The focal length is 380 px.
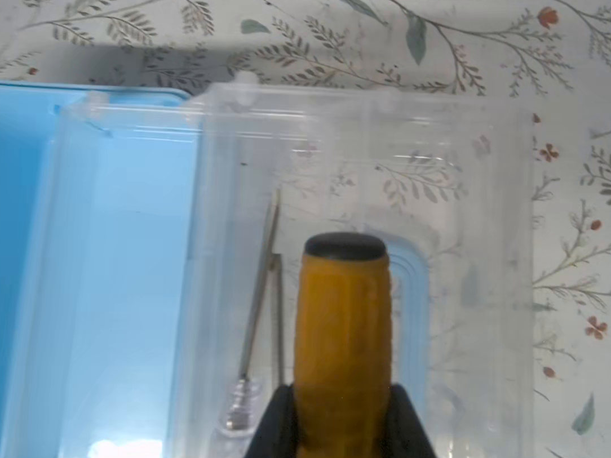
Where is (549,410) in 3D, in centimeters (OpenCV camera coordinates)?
(16.1, 11.1, 24.6)

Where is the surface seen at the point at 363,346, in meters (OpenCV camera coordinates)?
(0.012, 0.022, 0.079)

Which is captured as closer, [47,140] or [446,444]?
[446,444]

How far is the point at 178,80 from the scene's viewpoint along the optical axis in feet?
0.943

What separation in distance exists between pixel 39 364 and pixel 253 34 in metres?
0.265

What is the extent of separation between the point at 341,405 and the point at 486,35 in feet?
0.906

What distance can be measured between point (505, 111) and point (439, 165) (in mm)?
60

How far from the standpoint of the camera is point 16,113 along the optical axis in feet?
0.815

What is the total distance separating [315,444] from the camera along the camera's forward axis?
82 mm

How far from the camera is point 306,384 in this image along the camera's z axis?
0.083 m

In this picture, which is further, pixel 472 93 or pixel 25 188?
pixel 25 188

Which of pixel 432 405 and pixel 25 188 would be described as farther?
pixel 25 188

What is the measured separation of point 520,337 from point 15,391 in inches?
13.60

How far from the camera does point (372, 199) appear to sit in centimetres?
26.6

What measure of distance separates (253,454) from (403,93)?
24.5 centimetres

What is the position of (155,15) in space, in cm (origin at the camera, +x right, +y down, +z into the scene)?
(-11.4, -15.5, 29.2)

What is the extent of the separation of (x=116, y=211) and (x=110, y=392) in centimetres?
11.5

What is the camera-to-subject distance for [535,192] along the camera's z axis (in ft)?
0.822

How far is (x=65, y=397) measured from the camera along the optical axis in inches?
11.25

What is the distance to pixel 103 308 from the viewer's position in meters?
0.285

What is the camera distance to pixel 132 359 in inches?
11.07
